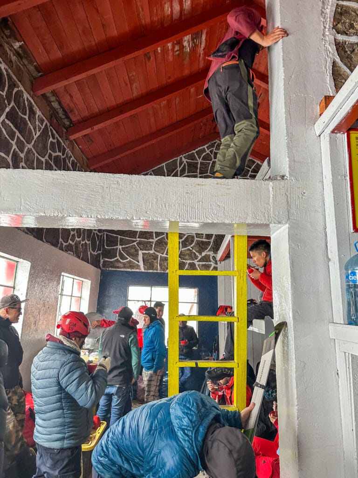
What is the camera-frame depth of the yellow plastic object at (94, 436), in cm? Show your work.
Opposite edges: (105, 421), (83, 451)
Real size parallel to the image plane: about 28.7 cm
Apparent size = sqrt((105 - 83)^2 + (451 - 421)^2) = 37 px
Focal length: about 330 px
Distance from the camera = focal length * real size / apparent size = 330 * 28.7 / 37 = 256.0 cm
